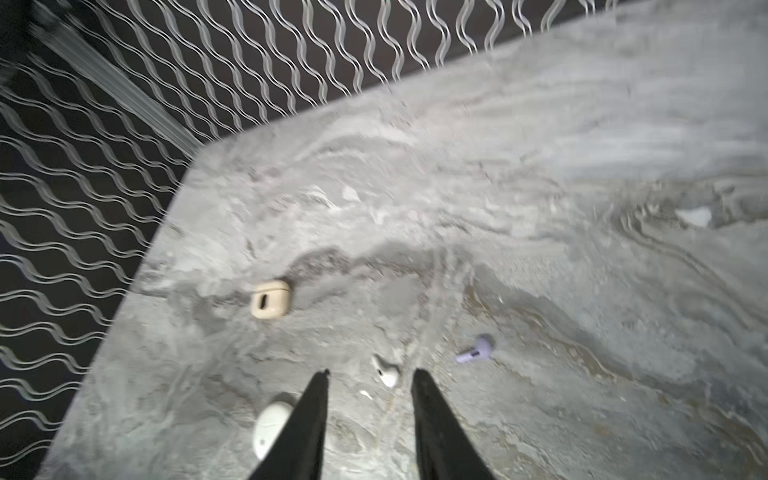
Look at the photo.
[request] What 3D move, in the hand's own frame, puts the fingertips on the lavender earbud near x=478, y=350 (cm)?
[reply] Right by 10.0cm, down by 10.9cm and forward by 10.8cm.
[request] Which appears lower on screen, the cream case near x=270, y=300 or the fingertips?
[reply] The fingertips.
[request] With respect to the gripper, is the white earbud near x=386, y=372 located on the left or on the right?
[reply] Right.
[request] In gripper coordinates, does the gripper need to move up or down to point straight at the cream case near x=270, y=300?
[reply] Down.
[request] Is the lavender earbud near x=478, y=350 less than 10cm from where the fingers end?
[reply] No.
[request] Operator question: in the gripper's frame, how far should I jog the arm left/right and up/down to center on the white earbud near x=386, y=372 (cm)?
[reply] Right by 1.8cm and down by 14.3cm.
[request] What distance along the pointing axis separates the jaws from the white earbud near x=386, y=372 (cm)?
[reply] 11.3cm.
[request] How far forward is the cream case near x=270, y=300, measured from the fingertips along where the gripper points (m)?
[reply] 0.208m.
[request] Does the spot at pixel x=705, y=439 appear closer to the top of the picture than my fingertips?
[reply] No.
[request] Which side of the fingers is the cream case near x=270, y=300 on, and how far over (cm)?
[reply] Left by 12.3cm.
